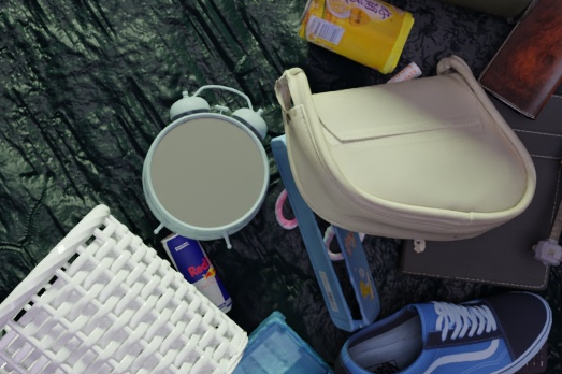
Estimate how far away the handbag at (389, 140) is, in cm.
95.5
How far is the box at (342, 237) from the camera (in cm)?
98.2
